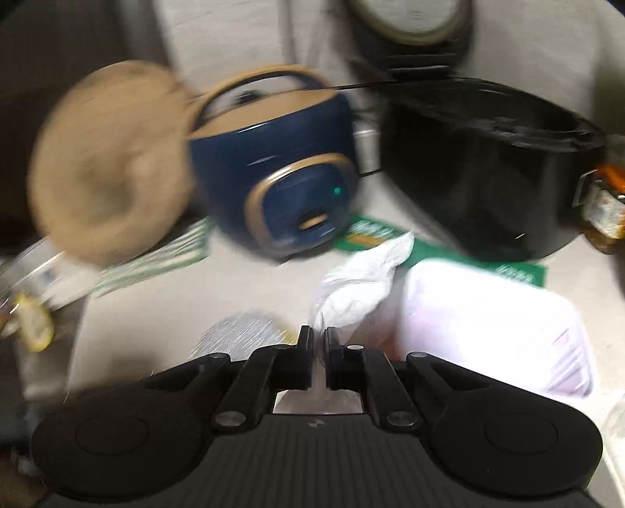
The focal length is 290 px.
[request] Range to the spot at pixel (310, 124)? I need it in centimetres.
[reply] 24.8cm.
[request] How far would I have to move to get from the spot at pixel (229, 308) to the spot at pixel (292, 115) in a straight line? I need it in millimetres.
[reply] 221mm.
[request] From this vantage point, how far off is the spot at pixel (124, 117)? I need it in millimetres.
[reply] 318mm.
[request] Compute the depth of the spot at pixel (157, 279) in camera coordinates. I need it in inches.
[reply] 15.6in.
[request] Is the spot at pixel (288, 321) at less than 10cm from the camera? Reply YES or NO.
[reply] NO.
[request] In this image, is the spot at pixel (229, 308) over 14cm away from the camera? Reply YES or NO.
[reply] YES.
